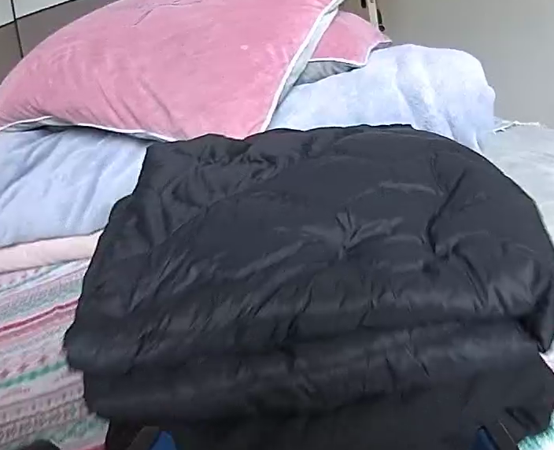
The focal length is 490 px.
**Question:** Which is closer to the camera if you compare the spot at (445, 263) and the spot at (53, 173)? Answer in a sentence.
**Answer:** The closer one is the spot at (445, 263).

**Question:** Please estimate how far the spot at (160, 398) lies from the spot at (445, 263). Answer in a sentence.
**Answer:** The distance is about 17.4cm.

**Question:** What's the length of the vector from the spot at (53, 173) to the spot at (373, 95)? Tell me briefly.
**Answer:** Best guess: 54.2cm.

